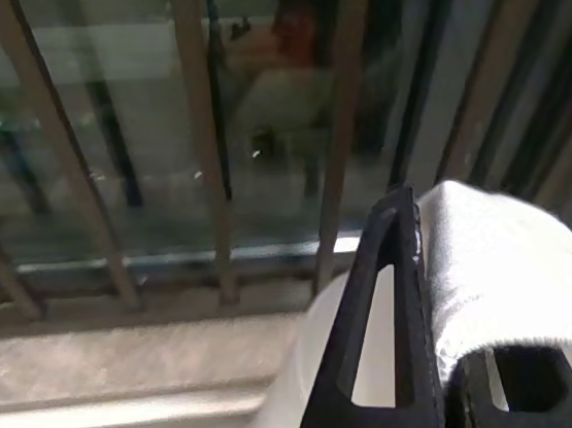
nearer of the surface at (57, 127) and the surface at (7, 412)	the surface at (57, 127)
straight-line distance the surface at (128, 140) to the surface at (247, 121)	12.8 cm
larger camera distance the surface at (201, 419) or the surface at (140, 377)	the surface at (201, 419)
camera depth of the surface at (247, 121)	73.2 cm
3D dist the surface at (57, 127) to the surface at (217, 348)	44.4 cm
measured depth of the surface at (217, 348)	102.1 cm
